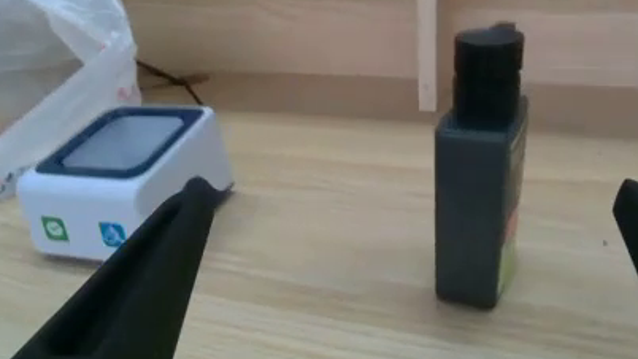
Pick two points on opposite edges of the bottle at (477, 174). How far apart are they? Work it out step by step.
Real size ~ 14.1 cm
Opposite edges: (466, 304), (490, 27)
Size in pixels = sqrt((490 - 466)**2 + (304 - 27)**2) = 278 px
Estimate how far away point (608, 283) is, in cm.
29.7
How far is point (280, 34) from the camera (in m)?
0.649
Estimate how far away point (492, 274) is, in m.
0.269
